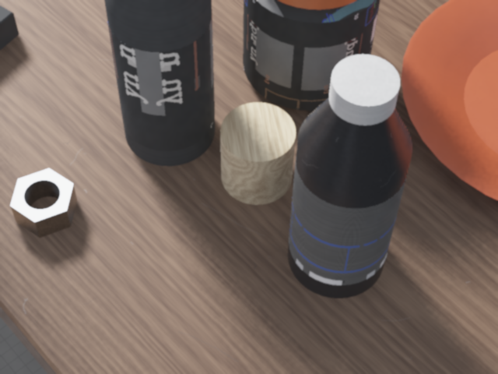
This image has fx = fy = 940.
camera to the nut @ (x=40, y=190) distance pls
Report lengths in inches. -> ~21.5 inches.
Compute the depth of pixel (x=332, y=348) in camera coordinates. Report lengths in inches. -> ~19.7 inches.
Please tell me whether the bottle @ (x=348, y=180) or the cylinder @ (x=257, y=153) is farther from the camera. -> The cylinder.
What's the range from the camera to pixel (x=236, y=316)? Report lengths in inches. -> ~20.1 inches.
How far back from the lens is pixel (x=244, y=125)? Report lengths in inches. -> ~21.0 inches.
